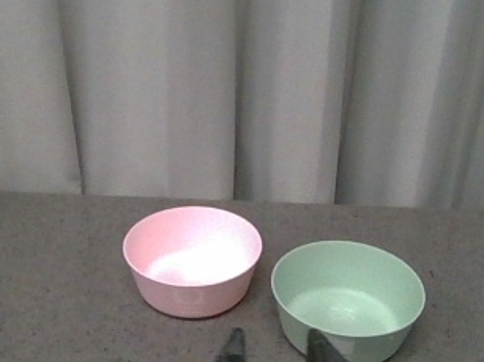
What's the camera depth reading for the pink bowl (centimetres)? Roughly is fine.
Answer:
Roughly 60 centimeters from the viewpoint.
Before the grasp: does the pink bowl fit within a 7 centimeters grip aperture? Write 1 for yes and 0 for no.
Answer:
0
